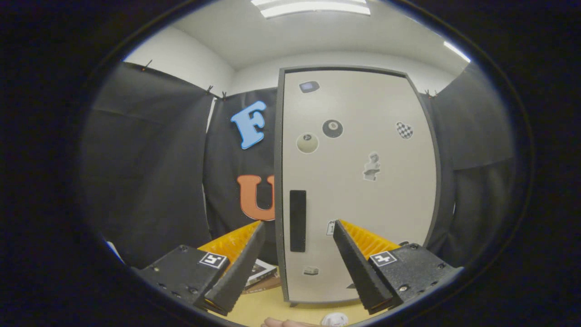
The depth of point (314, 69) is 0.349 metres.
Ranking the tall shoe cabinet at (358, 181) and point (233, 204) by depth, the farther comes out as point (233, 204).
Of point (266, 209) and the black vertical handle at (297, 220), the lower depth value goes to the black vertical handle at (297, 220).
Between point (243, 123) and point (281, 224), the one lying at greater depth is point (243, 123).
In this image, the depth of point (243, 200) is roughly 0.874 metres.
